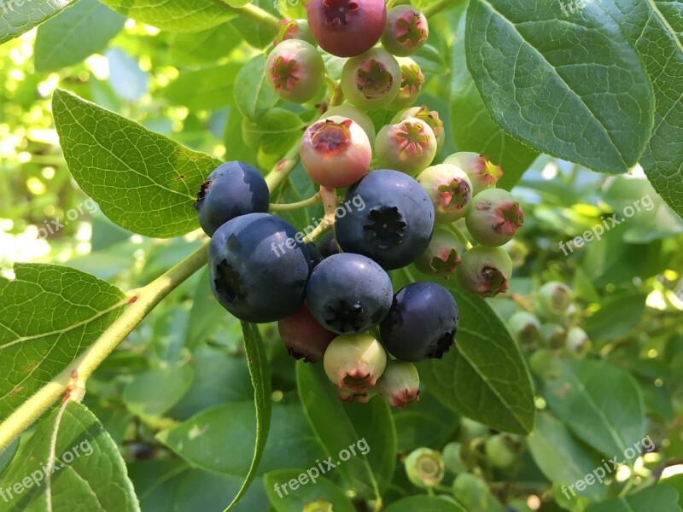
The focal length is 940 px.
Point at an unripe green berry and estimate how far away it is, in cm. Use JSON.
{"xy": [354, 361], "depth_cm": 13.6}
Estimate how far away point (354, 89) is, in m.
0.15
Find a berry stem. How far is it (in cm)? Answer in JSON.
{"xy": [328, 216], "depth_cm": 14.2}
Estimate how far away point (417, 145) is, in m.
0.14
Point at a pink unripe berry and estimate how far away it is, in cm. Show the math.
Position in the image: (335, 152)
Endpoints: (329, 117), (341, 187)
Apparent size = √((341 - 329)² + (187 - 117)²) = 71 px
Actual size ≈ 1.0 cm
Distance = focal length × actual size / apparent size = 940 × 1.0 / 71 = 13.2 cm
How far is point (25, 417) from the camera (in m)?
0.14
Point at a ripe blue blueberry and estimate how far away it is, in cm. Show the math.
Position in the image: (258, 268)
Endpoints: (241, 217), (275, 320)
Apparent size = √((275 - 241)² + (320 - 217)²) = 108 px
Actual size ≈ 1.5 cm
Distance = focal length × actual size / apparent size = 940 × 1.5 / 108 = 13.1 cm
